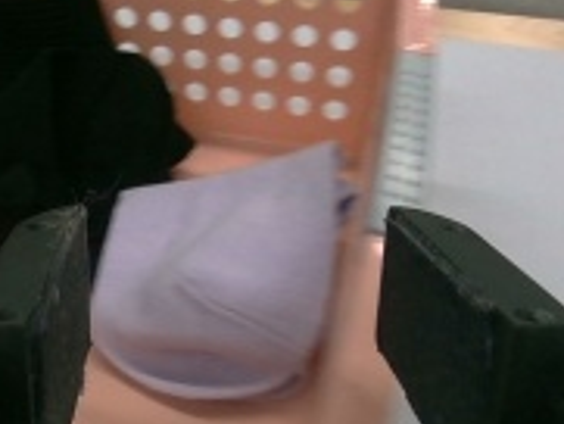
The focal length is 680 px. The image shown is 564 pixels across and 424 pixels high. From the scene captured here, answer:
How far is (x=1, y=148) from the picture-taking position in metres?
0.23

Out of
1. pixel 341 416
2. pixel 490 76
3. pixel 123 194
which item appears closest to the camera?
pixel 341 416

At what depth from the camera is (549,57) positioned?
0.37 meters

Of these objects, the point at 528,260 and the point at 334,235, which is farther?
the point at 528,260

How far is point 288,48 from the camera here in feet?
0.89

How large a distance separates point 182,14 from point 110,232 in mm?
98

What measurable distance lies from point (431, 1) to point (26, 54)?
0.16 m

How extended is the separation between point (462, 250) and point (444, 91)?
0.866 feet

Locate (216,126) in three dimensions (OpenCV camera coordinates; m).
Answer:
(-0.029, -0.037, 0.296)

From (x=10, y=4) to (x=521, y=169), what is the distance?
0.731 ft

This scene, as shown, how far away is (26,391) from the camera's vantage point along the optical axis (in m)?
0.07

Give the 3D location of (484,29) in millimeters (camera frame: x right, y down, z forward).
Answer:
(118, -109, 427)

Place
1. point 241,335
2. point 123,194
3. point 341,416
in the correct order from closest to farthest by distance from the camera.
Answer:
point 341,416 → point 241,335 → point 123,194

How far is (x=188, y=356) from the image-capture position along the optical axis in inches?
7.67

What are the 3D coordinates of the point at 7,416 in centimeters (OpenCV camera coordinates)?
(-2.9, 2.2, 6.9)

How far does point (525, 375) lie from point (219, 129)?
0.23 m

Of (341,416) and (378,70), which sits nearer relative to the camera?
(341,416)

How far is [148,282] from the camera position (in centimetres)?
20.5

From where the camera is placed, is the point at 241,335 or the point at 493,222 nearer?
the point at 241,335

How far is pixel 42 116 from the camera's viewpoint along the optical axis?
0.761 ft

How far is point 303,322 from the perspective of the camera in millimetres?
194

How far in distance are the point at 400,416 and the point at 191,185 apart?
0.10m

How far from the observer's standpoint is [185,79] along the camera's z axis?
0.29 m
